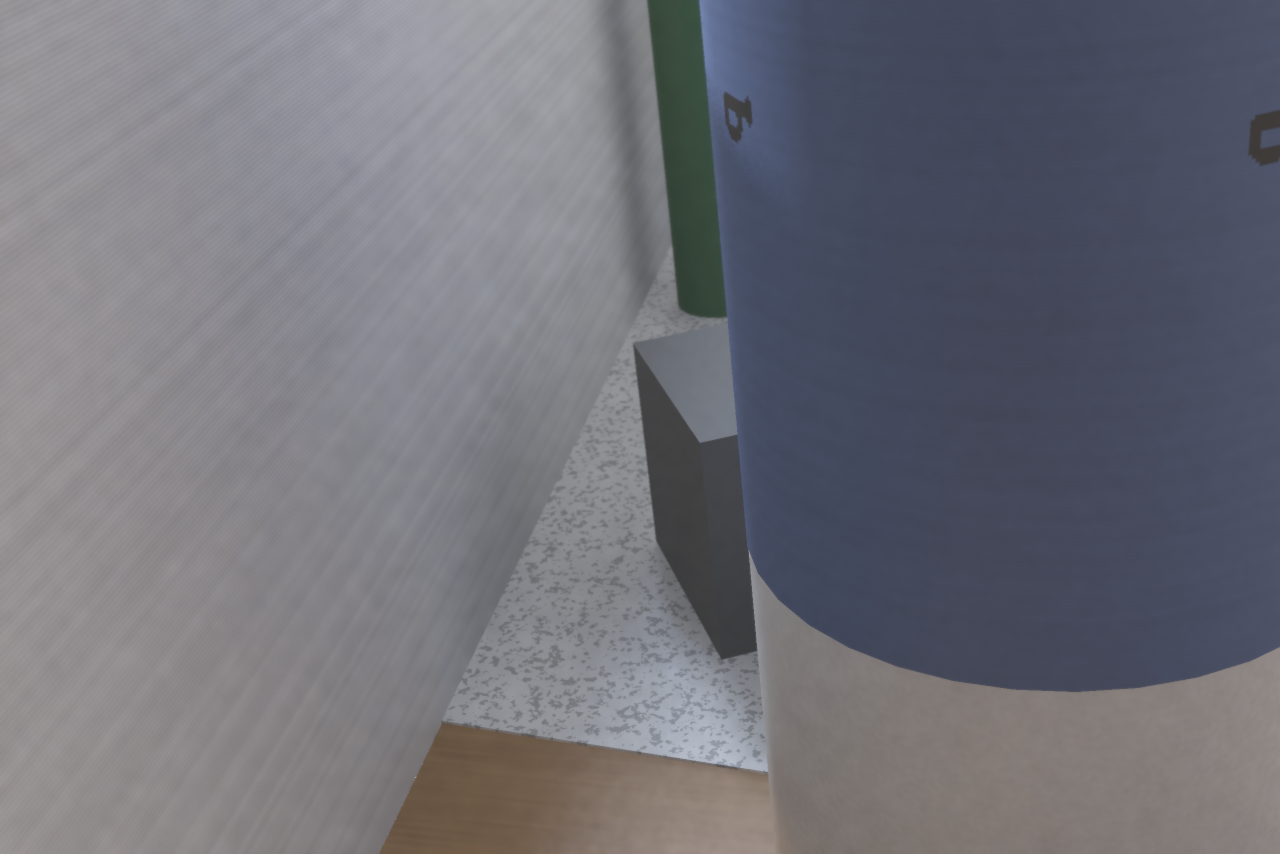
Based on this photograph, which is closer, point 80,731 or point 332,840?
point 80,731

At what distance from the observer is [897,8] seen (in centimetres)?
11.8

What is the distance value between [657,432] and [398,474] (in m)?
0.044

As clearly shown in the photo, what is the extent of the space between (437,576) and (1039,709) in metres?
0.092

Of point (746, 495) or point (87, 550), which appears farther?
point (746, 495)

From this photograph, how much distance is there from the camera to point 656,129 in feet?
1.112

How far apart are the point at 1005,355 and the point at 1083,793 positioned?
0.044 meters

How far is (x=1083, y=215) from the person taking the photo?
12.1 centimetres

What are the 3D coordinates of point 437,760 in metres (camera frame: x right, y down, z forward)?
(-0.025, 0.042, 0.206)

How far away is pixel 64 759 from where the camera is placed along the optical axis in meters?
0.128

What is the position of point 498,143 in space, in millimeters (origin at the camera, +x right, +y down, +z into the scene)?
(-20, -41, 236)

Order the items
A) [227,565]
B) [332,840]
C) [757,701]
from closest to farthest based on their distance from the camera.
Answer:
[227,565] → [332,840] → [757,701]

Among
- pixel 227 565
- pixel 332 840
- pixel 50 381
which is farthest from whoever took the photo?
pixel 332 840

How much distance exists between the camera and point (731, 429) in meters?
0.205

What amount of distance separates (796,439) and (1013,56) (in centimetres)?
4.1

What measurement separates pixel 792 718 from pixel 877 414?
41 mm

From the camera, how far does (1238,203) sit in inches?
4.77

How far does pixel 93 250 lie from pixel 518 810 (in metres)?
0.092

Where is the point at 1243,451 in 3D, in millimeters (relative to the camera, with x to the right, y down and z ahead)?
(48, 2, 131)

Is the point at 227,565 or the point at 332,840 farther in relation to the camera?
the point at 332,840

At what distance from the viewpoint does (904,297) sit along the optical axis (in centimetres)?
12.9

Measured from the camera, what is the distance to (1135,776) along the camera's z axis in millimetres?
144

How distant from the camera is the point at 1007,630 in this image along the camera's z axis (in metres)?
0.139
